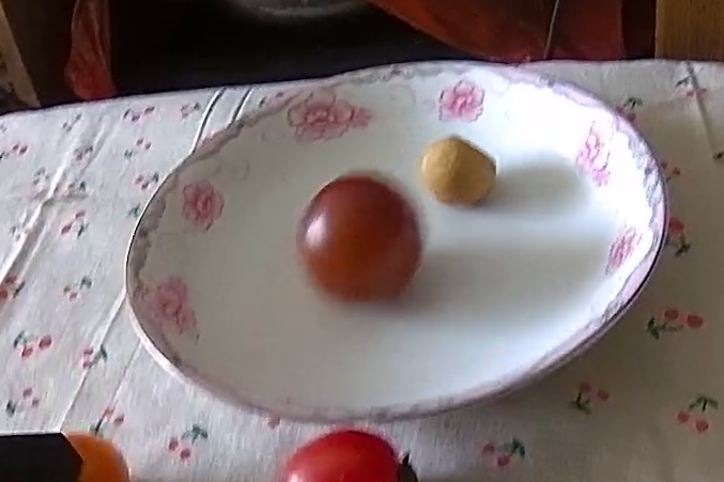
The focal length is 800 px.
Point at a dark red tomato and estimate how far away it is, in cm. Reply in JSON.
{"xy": [360, 238], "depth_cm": 23.5}
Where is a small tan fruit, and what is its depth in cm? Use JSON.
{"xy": [457, 171], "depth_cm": 27.5}
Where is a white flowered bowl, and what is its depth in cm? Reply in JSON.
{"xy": [510, 329], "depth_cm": 23.8}
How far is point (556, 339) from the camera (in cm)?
22.1
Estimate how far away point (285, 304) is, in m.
0.26
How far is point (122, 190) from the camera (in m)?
0.34
